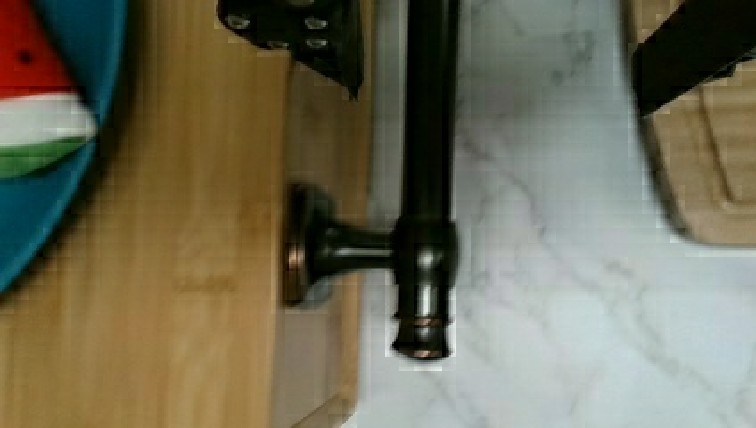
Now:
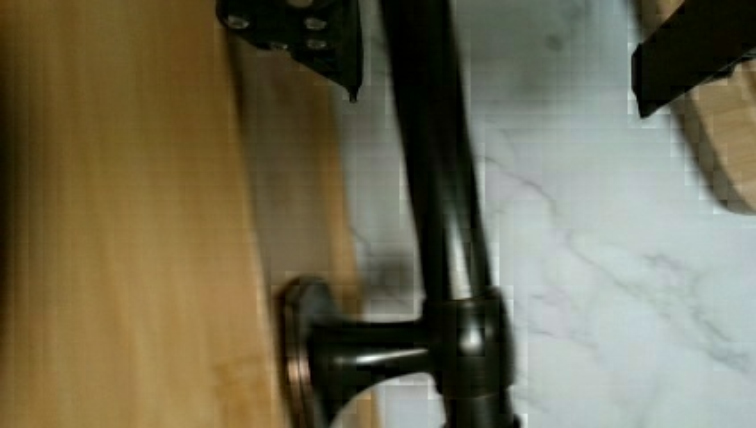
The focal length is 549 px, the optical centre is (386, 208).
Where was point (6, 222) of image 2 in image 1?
[139, 86]
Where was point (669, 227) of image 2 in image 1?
[627, 239]
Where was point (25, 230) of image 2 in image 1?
[150, 94]
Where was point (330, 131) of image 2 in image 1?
[371, 111]
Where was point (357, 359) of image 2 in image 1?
[340, 244]
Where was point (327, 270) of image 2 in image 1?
[340, 201]
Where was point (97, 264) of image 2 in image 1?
[187, 122]
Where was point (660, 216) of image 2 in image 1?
[622, 229]
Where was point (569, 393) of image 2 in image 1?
[518, 360]
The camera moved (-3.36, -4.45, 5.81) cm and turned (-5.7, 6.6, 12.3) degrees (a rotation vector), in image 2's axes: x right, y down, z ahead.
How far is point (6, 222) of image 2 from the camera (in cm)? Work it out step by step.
Same point in image 1: (139, 86)
Lens distortion: small
Corrected for the turn = (139, 86) rotated by (5.7, -6.6, -12.3) degrees = (23, 86)
Shift in y = 86 - 222 = -136 px
Pixels from centre = 86 - 208 = -122 px
Depth = (focal length * move down - pixels from centre * move ahead) / shift = (549 * (-4.45) - (-122) * 5.81) / (-136) = (-2443.05 - (-708.82)) / (-136) = -1734.23 / (-136) = 12.8 cm
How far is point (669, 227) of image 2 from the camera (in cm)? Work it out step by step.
Same point in image 1: (627, 239)
Lens distortion: small
Corrected for the turn = (627, 239) rotated by (5.7, -6.6, -12.3) degrees = (551, 141)
Shift in x = 551 - 669 = -118 px
Pixels from centre = 551 - 386 = 165 px
Depth = (focal length * move right - pixels from centre * move ahead) / shift = (549 * (-3.36) - 165 * 5.81) / (-118) = (-1844.64 - 958.65) / (-118) = -2803.29 / (-118) = 23.8 cm
